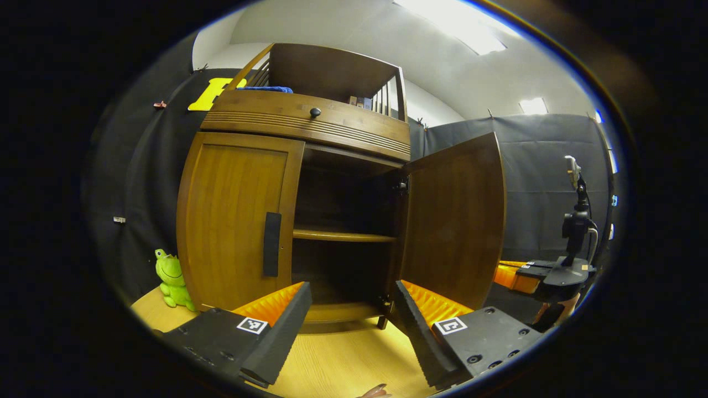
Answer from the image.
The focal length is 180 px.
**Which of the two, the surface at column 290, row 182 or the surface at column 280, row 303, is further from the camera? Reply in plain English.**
In terms of distance to the camera, between the surface at column 290, row 182 and the surface at column 280, row 303 the larger belongs to the surface at column 290, row 182.

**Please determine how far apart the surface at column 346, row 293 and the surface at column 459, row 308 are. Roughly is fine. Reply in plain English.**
The actual distance between the surface at column 346, row 293 and the surface at column 459, row 308 is close to 629 millimetres.

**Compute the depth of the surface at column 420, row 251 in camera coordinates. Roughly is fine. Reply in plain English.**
From where the picture was taken, the surface at column 420, row 251 is about 395 millimetres away.

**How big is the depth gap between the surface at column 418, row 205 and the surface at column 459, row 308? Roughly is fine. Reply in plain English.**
Compared with the surface at column 459, row 308, the surface at column 418, row 205 is farther from the lens by 351 millimetres.

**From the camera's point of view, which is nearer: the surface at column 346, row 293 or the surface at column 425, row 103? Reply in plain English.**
In the comparison between the surface at column 346, row 293 and the surface at column 425, row 103, the closer to the camera is the surface at column 346, row 293.

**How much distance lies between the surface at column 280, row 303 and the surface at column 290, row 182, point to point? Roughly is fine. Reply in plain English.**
distance from the surface at column 280, row 303 to the surface at column 290, row 182 is roughly 299 millimetres

